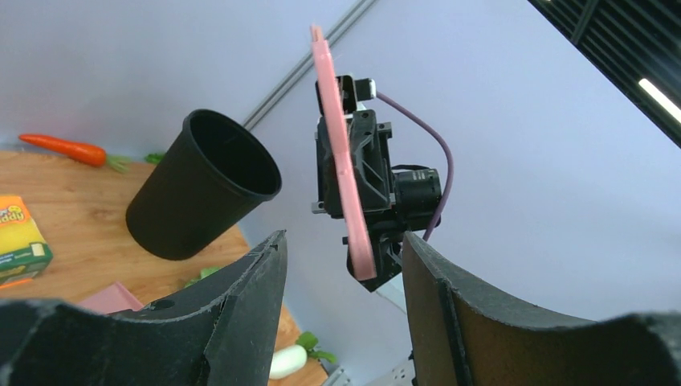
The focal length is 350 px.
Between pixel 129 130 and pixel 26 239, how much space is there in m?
0.381

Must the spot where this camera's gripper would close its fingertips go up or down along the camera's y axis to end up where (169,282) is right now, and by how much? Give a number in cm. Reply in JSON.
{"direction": "down", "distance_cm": 16.3}

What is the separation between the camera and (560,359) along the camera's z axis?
1.76 inches

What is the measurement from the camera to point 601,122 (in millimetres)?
719

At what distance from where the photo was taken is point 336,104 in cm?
20.2

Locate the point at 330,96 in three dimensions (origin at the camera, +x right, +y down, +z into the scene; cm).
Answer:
(-1.0, -5.8, 20.3)

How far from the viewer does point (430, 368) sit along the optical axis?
0.323ft

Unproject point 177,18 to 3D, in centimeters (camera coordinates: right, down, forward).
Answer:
(-32.7, -34.3, 66.2)

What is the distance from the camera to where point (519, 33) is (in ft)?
2.563

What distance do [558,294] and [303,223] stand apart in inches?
25.94

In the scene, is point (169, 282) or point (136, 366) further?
point (169, 282)

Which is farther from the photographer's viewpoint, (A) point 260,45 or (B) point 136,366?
(A) point 260,45

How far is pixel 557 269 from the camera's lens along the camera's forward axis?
75.3 cm

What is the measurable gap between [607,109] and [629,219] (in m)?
0.230

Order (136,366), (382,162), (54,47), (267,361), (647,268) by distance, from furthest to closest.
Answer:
(647,268) > (54,47) > (382,162) > (267,361) > (136,366)

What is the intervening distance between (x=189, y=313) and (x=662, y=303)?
3.022 feet

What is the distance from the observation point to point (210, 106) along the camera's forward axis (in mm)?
915

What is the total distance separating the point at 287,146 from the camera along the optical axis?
1.030 m

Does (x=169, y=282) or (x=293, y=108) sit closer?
(x=169, y=282)

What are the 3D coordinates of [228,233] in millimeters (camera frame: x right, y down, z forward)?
(-331, 104, 971)

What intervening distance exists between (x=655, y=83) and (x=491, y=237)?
2889 mm

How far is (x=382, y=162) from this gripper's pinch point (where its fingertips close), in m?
0.192

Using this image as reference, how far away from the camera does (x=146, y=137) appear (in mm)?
860

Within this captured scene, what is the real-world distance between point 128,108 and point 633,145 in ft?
3.511

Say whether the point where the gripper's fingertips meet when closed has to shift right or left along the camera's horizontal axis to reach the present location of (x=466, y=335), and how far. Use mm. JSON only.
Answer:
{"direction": "right", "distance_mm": 25}

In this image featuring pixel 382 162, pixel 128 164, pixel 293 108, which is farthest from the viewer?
pixel 293 108

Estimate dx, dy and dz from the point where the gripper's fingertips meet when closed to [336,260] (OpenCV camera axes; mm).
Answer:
(-26, 160, 821)
